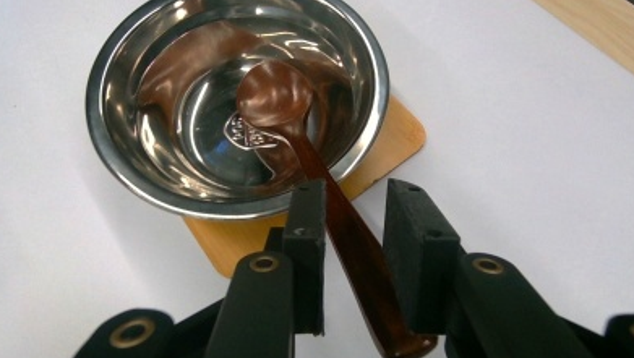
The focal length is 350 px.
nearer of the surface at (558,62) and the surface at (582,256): The surface at (582,256)
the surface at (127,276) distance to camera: 7.0 inches
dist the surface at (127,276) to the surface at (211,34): 5.4 inches
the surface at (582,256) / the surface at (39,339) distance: 10.9 inches
